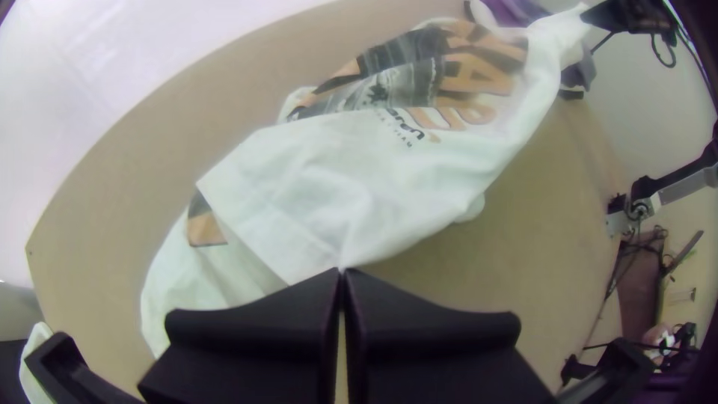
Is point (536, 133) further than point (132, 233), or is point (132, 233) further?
point (536, 133)

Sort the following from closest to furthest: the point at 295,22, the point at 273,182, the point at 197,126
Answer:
1. the point at 273,182
2. the point at 197,126
3. the point at 295,22

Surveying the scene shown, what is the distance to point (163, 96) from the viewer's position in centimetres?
25.7

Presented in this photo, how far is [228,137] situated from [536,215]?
41.6 centimetres

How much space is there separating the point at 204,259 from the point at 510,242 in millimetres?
335

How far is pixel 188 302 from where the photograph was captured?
166mm

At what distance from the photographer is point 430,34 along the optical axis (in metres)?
0.248

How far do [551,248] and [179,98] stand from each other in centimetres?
55.5

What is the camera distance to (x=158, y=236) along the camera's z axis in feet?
0.728

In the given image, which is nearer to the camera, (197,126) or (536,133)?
(197,126)

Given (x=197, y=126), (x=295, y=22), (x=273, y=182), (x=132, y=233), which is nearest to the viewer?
(x=273, y=182)

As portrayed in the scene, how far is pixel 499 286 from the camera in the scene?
260 millimetres

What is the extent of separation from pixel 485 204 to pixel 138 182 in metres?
0.415

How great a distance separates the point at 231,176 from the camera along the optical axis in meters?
0.174

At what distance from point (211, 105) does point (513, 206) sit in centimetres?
40.4

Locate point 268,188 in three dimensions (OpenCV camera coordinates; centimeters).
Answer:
(-4.6, -1.2, 16.0)

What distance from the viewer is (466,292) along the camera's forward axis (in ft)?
0.828

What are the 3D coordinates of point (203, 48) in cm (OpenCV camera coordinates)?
(-20.0, -23.2, 28.6)

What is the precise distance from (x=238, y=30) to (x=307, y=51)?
122 millimetres

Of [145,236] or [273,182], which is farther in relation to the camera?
[145,236]

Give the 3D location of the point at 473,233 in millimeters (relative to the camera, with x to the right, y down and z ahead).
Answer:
(154, 30, 271)

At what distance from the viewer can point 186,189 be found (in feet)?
0.778

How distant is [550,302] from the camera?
26.6 centimetres
